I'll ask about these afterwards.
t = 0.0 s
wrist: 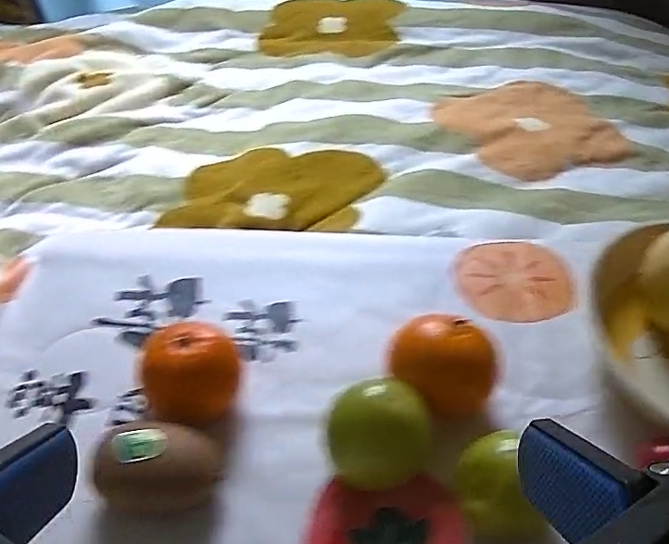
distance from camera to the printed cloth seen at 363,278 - 46 cm
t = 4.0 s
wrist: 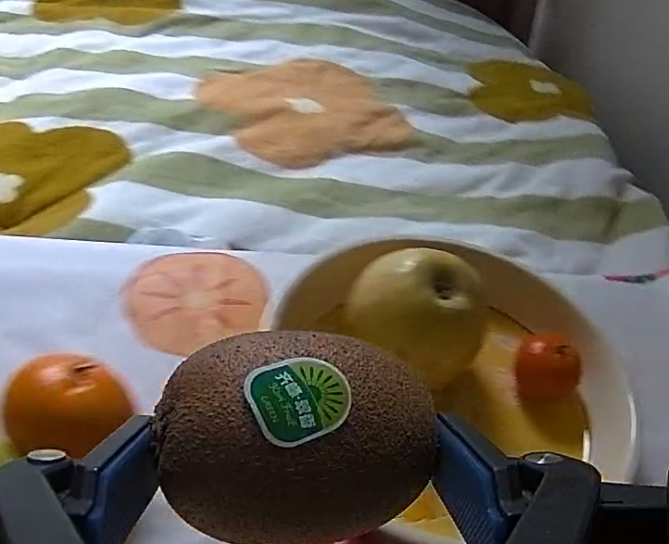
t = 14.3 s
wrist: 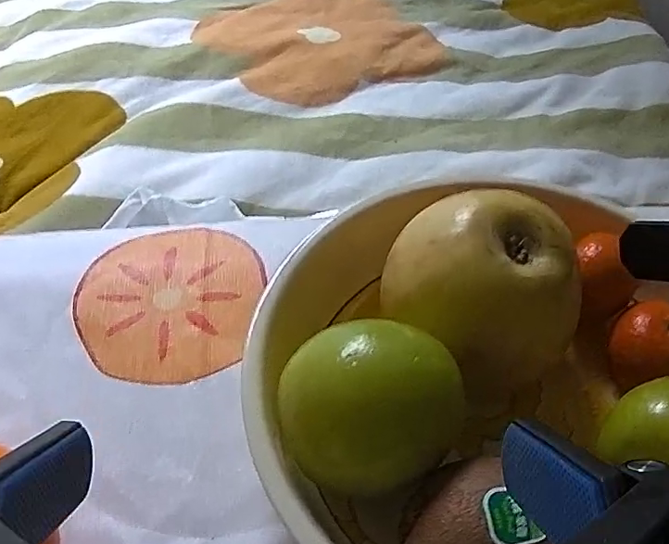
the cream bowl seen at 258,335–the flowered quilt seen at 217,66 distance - 57 cm
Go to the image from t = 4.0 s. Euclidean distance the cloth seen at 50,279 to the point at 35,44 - 73 cm
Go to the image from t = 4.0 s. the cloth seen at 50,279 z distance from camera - 37 cm
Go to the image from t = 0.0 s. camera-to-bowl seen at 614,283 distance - 43 cm
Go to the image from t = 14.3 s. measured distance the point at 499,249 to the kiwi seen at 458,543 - 9 cm
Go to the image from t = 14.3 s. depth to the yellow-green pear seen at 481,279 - 21 cm
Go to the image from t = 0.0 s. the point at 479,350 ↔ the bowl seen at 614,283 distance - 14 cm
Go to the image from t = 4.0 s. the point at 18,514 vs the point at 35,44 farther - the point at 35,44
